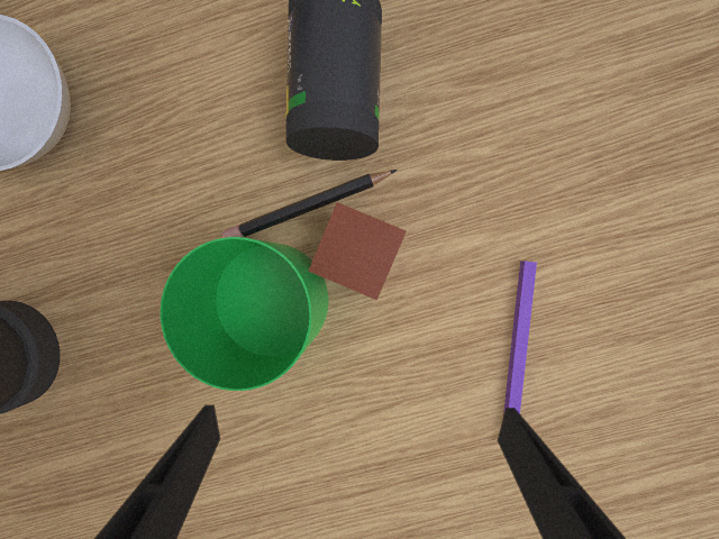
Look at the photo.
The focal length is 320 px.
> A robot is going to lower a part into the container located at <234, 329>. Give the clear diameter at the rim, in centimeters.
9 cm
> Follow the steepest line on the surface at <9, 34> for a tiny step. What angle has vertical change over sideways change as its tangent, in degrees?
57 deg
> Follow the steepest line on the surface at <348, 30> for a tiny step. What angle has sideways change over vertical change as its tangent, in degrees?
67 deg
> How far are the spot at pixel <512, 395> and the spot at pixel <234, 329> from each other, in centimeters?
22 cm
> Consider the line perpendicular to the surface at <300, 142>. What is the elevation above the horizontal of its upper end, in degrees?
0 deg
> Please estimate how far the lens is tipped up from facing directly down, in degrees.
3 deg
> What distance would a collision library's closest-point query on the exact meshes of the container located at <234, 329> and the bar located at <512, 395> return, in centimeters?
14 cm
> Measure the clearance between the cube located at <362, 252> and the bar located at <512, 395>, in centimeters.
9 cm
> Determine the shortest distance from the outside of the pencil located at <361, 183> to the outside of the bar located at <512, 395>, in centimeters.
12 cm
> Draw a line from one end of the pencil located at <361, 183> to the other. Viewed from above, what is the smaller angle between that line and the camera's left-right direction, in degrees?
21 deg
